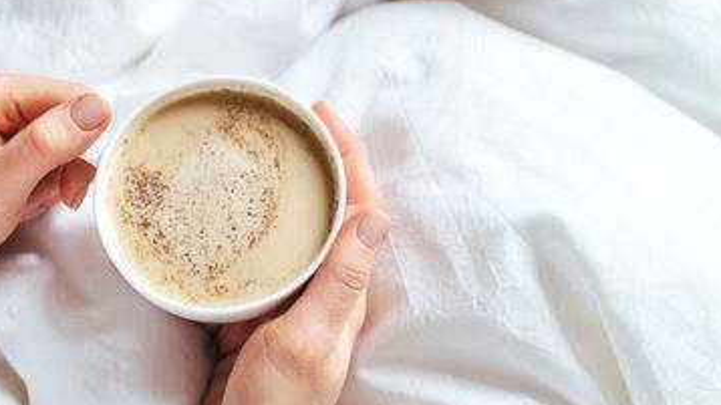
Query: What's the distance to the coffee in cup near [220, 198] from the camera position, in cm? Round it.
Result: 49
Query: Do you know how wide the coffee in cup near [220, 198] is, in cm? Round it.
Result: 9
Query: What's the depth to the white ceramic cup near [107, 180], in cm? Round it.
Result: 49
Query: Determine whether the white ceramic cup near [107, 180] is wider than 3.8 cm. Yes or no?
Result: yes
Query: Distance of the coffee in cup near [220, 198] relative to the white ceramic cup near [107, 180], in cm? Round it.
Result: 4
